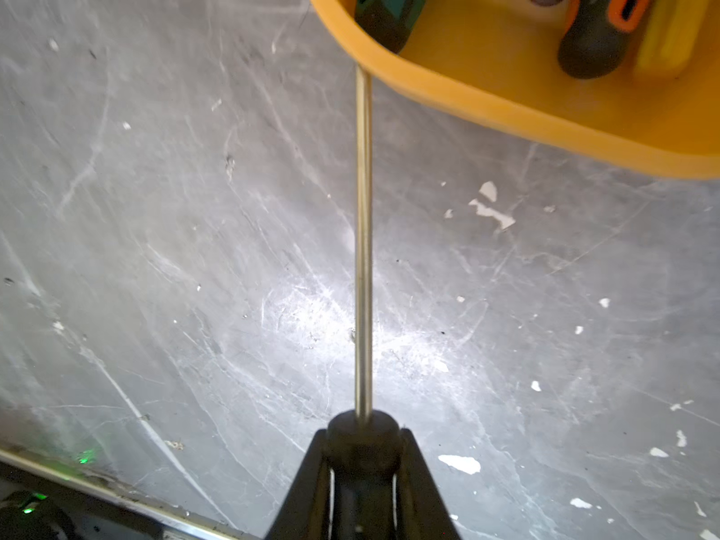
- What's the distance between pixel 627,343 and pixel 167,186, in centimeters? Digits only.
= 26.5
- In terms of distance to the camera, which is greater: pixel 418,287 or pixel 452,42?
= pixel 418,287
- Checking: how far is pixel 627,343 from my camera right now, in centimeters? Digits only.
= 16.7
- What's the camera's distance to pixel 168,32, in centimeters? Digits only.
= 14.7
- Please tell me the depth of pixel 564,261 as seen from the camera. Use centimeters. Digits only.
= 15.9
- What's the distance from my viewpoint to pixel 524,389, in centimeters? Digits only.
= 18.0
